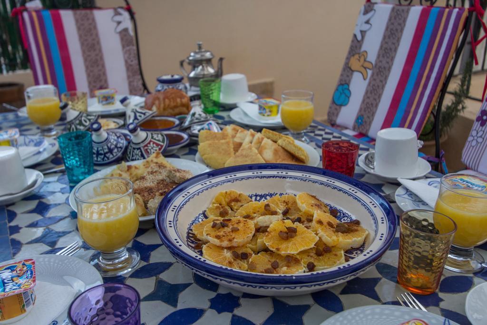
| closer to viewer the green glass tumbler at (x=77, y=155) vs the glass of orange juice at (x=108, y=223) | glass of orange juice |
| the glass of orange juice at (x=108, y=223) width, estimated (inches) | 3.5 |
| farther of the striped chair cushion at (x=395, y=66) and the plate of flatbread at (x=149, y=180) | striped chair cushion |
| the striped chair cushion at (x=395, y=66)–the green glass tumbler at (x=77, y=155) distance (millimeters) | 872 |
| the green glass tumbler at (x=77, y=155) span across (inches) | 2.3 |
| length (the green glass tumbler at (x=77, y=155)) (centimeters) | 9.4 |
